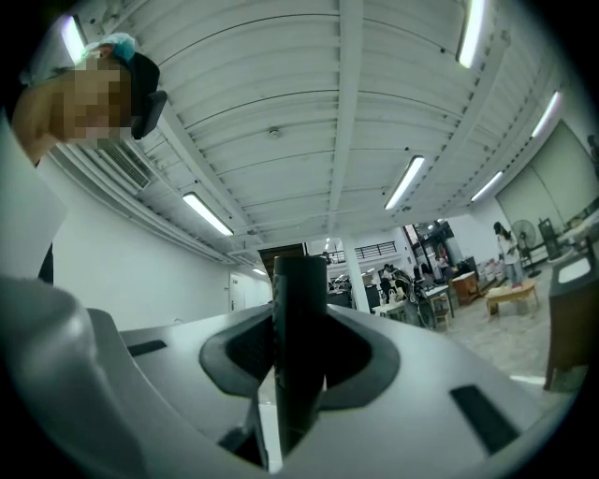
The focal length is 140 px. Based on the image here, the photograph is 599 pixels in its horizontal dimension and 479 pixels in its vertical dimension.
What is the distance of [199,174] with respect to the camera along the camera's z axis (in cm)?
137.2

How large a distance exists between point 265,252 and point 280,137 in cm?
306.7

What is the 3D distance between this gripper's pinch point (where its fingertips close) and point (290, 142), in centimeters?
173.6

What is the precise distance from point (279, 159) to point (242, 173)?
20.86 inches

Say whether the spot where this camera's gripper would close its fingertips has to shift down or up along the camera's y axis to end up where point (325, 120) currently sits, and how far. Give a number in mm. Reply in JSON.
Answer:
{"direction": "up", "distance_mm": 1277}

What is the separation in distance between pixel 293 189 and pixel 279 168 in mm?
447

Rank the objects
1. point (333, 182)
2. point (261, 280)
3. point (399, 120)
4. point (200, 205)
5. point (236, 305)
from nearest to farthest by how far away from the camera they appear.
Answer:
point (399, 120), point (200, 205), point (333, 182), point (236, 305), point (261, 280)

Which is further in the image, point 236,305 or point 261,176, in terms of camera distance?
point 236,305

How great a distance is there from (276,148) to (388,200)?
1.962 m

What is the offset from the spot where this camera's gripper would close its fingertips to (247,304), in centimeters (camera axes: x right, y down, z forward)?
(-211.1, 257.9, 492.5)

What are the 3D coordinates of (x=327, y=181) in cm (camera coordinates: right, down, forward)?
(38.9, -86.3, 204.1)

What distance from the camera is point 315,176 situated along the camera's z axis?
6.362ft

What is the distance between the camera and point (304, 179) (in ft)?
6.430

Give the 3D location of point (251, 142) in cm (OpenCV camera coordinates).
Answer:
(-55.7, -105.4, 134.1)

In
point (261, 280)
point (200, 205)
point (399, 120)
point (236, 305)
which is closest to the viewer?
point (399, 120)

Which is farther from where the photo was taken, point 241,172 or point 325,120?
point 241,172

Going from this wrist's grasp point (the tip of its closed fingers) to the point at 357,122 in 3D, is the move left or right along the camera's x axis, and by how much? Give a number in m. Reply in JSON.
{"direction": "right", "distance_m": 0.612}

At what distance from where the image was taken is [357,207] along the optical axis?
277.3 cm

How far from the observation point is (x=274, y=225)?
10.099 ft

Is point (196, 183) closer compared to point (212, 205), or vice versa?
point (196, 183)

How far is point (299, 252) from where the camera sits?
3.945 m

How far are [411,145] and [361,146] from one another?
0.782 metres

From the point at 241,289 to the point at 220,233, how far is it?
2743 mm

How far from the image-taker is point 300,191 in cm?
218.9

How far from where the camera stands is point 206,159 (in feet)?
4.556

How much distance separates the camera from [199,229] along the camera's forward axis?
2704mm

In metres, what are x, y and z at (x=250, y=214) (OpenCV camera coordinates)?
(-0.974, -0.437, 2.576)
